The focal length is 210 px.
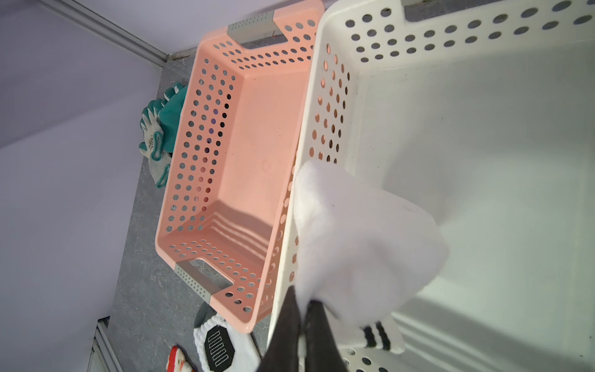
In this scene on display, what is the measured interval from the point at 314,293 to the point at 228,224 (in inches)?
10.95

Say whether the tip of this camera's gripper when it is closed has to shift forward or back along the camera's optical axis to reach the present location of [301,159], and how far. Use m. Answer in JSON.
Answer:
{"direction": "forward", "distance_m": 0.078}

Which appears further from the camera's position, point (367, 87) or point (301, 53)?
point (301, 53)

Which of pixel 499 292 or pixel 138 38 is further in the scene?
pixel 138 38

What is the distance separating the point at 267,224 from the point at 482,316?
22.8 centimetres

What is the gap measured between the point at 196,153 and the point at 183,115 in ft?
0.174

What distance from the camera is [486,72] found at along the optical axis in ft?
0.558

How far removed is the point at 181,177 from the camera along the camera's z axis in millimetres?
310

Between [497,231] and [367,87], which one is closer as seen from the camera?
[497,231]

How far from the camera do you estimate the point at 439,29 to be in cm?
16.4

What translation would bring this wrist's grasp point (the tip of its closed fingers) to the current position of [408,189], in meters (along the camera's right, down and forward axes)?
(0.101, -0.043, 0.098)

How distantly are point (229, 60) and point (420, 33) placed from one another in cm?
24.8

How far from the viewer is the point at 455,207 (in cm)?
17.5

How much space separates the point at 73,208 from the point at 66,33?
0.366m

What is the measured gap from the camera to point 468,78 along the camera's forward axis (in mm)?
177

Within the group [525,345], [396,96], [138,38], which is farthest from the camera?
[138,38]

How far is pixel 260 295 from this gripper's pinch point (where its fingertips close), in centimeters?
10.3

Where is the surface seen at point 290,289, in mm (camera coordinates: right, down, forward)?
(-3, 44, 90)

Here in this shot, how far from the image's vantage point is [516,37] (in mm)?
155

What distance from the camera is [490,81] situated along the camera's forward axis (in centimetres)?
16.8

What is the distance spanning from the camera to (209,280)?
24.5 cm

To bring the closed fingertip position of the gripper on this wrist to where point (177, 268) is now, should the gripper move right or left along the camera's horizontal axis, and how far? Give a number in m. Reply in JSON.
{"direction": "left", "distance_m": 0.151}

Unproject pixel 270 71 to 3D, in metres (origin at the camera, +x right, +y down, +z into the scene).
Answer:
(-0.042, -0.150, 0.308)

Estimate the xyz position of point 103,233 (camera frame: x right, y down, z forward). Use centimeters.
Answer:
(-52.4, 13.3, 56.0)

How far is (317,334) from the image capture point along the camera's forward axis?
6.6cm

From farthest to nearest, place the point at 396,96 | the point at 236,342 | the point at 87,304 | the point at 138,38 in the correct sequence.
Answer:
the point at 87,304 > the point at 138,38 > the point at 236,342 > the point at 396,96

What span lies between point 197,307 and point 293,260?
284 millimetres
